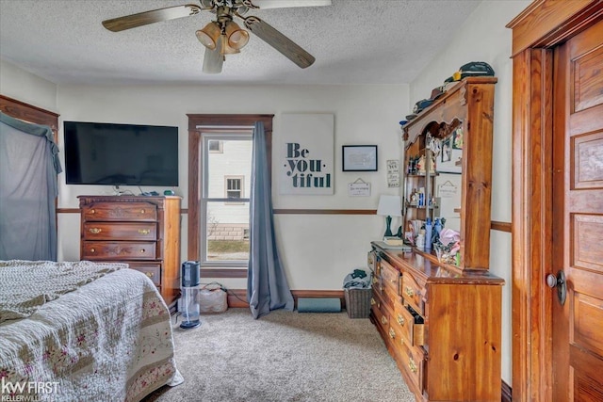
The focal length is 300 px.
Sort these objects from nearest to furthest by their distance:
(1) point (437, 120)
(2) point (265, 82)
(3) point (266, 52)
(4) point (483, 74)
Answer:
(4) point (483, 74) < (1) point (437, 120) < (3) point (266, 52) < (2) point (265, 82)

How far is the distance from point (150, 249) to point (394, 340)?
93.6 inches

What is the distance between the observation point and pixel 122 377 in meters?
1.57

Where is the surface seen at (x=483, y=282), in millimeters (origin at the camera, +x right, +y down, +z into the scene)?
(1018, 458, 1663)

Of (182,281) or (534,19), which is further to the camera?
(182,281)

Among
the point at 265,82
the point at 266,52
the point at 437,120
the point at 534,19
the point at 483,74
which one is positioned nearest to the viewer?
the point at 534,19

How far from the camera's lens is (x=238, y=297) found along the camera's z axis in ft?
11.3

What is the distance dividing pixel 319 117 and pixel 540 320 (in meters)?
2.64

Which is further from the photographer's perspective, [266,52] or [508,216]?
[266,52]

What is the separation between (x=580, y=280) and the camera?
133cm

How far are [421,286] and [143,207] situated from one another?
8.54 ft

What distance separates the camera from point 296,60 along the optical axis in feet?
6.27

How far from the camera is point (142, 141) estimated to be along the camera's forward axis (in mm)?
3316

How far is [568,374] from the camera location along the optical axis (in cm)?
139

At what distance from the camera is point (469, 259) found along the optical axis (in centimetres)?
179

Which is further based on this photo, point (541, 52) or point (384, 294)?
point (384, 294)

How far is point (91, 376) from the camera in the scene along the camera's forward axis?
4.43 feet

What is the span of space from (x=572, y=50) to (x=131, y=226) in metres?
3.47

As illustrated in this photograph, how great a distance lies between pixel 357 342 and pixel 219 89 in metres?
3.01

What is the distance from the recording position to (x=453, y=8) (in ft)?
6.60

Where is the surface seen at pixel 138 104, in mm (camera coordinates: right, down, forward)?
(-1879, -1111, 3445)

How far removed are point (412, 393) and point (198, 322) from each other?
2.01 m

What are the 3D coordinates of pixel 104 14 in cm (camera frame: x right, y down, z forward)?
(-139, -132, 210)
